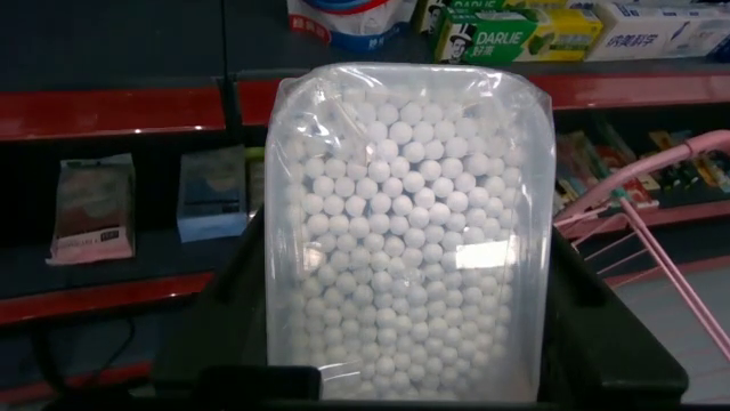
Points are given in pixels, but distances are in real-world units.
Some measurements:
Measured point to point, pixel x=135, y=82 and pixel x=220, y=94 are 7.0 centimetres apart.
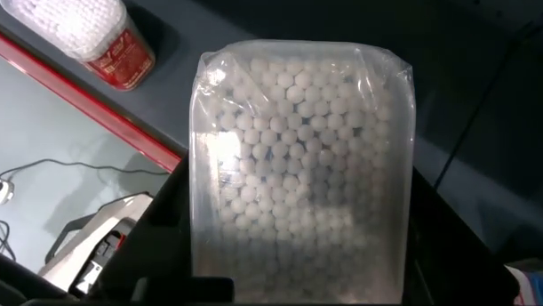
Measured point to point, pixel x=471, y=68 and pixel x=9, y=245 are 158.9 centimetres apart.
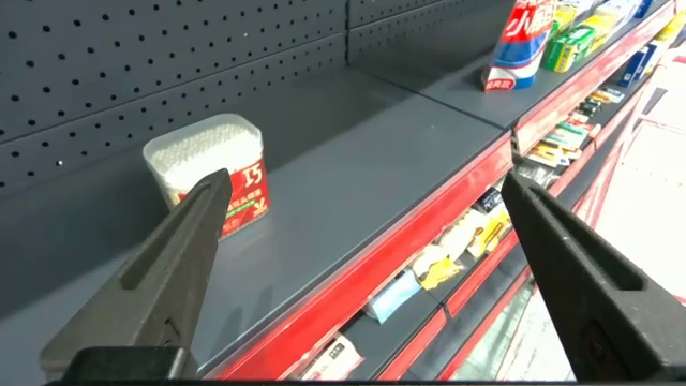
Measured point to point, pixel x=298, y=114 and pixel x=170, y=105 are 16.4 centimetres apart.
